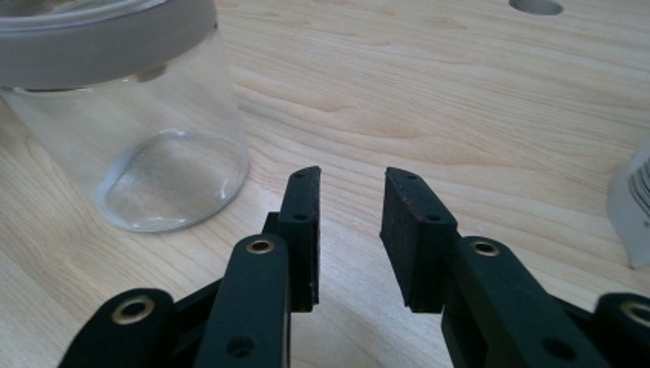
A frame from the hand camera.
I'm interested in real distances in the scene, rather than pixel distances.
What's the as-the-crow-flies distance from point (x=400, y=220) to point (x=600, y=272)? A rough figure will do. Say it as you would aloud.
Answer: eleven centimetres
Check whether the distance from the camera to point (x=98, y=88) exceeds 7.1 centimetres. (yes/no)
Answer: yes
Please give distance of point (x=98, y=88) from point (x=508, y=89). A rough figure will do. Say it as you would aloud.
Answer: twenty-four centimetres
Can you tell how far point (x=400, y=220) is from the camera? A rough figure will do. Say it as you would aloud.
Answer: nine centimetres
